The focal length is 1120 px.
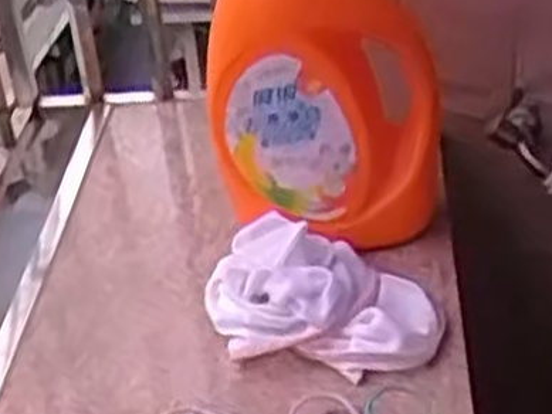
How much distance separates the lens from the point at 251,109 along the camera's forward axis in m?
1.029

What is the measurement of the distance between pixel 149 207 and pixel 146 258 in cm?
11.8

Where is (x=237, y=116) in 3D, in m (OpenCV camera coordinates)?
(-0.035, -0.083, 1.037)

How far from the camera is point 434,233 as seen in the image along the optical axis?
112.5cm

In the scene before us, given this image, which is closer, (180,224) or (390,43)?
(390,43)

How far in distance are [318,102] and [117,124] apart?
1.526ft

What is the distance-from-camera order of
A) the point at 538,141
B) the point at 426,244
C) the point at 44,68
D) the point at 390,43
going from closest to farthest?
the point at 390,43, the point at 426,244, the point at 538,141, the point at 44,68

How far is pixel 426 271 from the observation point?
3.482 feet

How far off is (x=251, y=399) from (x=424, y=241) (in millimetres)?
264

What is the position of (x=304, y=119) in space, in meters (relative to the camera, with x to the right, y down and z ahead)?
(0.026, -0.080, 1.023)

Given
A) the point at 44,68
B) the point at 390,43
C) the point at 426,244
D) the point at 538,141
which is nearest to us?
the point at 390,43

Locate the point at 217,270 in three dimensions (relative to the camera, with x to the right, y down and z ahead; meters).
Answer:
(-0.056, 0.060, 1.066)

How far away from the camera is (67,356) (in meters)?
1.154

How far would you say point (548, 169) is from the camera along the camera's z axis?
1204 mm

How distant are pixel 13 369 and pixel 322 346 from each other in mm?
377

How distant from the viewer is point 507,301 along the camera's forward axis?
1.179m

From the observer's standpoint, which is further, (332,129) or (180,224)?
(180,224)

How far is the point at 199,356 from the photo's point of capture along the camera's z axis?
1053mm

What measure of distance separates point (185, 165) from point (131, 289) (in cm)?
23.4

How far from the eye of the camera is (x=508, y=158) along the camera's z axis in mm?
1217

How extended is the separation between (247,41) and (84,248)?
1.055 ft

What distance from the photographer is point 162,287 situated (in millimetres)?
1127
